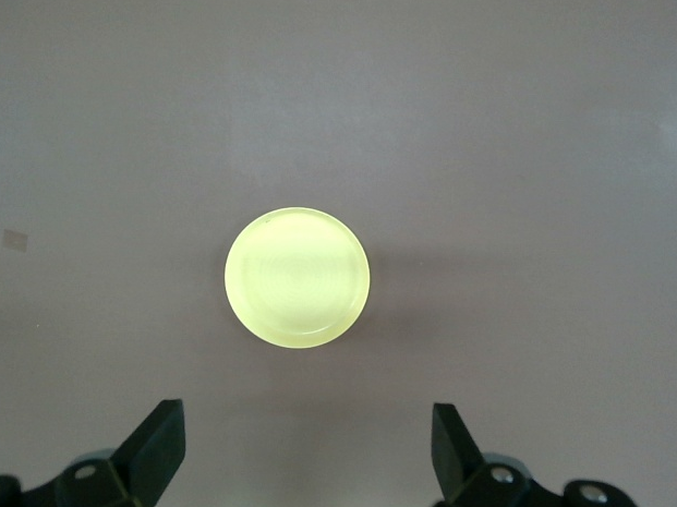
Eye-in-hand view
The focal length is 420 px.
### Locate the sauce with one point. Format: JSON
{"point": null}

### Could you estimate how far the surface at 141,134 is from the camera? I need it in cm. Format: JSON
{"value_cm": 52.7}

